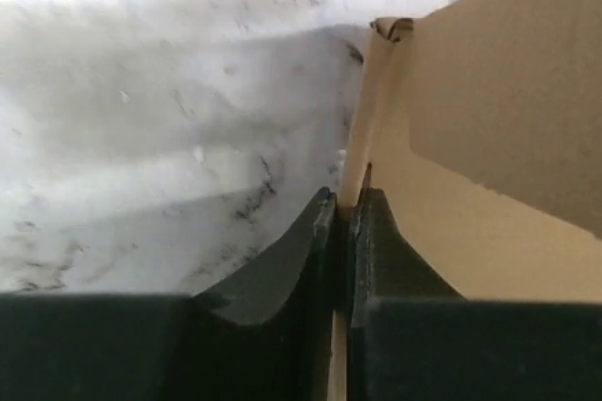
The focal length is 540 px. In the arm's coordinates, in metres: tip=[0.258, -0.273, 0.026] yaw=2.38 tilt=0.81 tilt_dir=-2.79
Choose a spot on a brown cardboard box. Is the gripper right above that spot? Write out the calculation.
Brown cardboard box: pixel (583, 132)
Where the gripper would land: (324, 182)
Gap right in the image ≈ -0.001 m
Gap up in the image ≈ 0.031 m
Image right, in the arm's axes = (cos(yaw), sin(yaw)) = (cos(2.38), sin(2.38)) = (-0.724, 0.690)
Image up, in the arm's axes = (-sin(yaw), cos(yaw)) = (-0.690, -0.724)
Move = gap right × image right + gap up × image up = -0.001 × (-0.724, 0.690) + 0.031 × (-0.690, -0.724) = (-0.021, -0.023) m
Target = tip + move = (0.258, -0.273) + (-0.021, -0.023) = (0.237, -0.296) m
Length of the move = √((-0.021)² + (-0.023)²) = 0.031 m
Lined up (within 0.02 m)? 0.031 ≥ 0.02, so no
